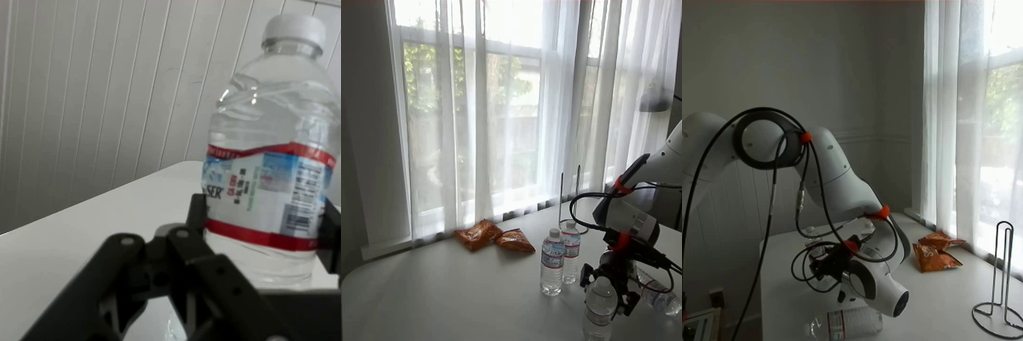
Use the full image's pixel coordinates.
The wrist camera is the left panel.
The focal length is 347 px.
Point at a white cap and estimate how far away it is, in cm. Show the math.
Location: (295, 29)
Endpoints: (266, 27), (325, 33)
Apparent size = sqrt((325 - 266)^2 + (33 - 27)^2) = 59 px
True size: about 2.7 cm
Depth = focal length * true size / apparent size = 347 * 2.7 / 59 = 15.9 cm
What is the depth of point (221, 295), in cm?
8.5
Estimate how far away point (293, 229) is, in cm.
14.3
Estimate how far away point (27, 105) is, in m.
1.329
